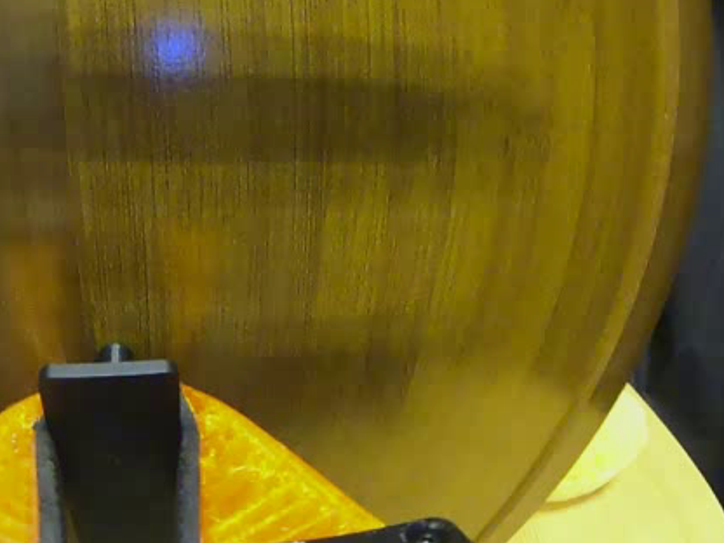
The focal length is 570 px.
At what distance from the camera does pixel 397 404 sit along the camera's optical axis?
7.68 inches

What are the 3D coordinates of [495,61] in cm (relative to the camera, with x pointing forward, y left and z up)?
(14.0, -4.0, 6.0)

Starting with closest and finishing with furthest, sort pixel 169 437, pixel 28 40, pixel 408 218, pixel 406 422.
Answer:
1. pixel 28 40
2. pixel 169 437
3. pixel 408 218
4. pixel 406 422

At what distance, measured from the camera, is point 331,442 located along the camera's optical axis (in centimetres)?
19.8

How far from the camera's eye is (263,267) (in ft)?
0.492

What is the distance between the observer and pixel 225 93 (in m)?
0.122

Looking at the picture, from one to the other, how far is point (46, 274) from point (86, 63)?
6.2 cm

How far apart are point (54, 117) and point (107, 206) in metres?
0.030

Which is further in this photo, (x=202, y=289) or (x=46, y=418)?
(x=202, y=289)

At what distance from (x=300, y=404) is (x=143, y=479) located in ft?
0.224

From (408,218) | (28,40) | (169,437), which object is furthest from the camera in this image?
(408,218)

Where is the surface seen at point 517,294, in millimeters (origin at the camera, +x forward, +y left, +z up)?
(183, -53, -11)

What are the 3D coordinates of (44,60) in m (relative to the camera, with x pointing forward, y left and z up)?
(0.098, 0.067, 0.052)

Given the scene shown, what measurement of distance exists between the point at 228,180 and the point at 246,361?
2.56 inches

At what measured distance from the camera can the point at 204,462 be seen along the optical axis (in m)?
0.109

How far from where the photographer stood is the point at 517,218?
0.550 ft

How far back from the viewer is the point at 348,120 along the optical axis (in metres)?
0.136

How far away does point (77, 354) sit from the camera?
138mm

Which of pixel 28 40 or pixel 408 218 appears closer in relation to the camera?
pixel 28 40

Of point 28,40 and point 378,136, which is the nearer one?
point 28,40

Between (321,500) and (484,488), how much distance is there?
0.173m

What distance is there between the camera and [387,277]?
0.538 ft
